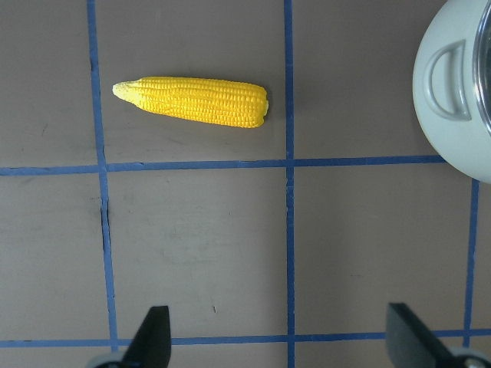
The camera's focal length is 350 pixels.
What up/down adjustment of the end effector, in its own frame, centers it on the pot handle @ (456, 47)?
up by 6.5 inches
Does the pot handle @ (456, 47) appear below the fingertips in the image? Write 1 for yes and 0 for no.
0
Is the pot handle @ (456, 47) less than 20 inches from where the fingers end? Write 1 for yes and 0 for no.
1
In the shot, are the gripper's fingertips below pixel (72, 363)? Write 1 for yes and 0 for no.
0
